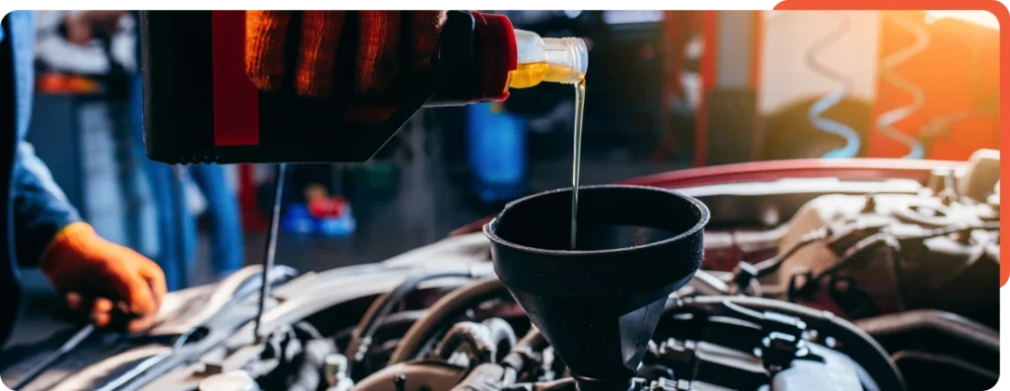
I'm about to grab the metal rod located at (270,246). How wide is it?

About 8 millimeters

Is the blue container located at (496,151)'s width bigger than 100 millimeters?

Yep

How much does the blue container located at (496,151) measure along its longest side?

About 346 millimeters

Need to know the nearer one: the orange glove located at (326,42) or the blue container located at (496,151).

The orange glove

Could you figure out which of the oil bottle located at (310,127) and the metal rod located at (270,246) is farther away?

The metal rod

